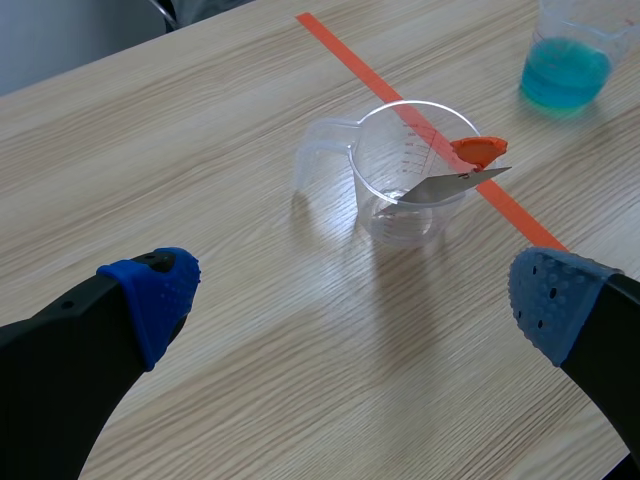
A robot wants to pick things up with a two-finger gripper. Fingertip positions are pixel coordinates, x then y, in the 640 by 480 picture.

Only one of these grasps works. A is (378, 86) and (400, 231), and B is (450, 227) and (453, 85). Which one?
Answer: B

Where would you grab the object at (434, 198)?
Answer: [[448, 86], [449, 224]]

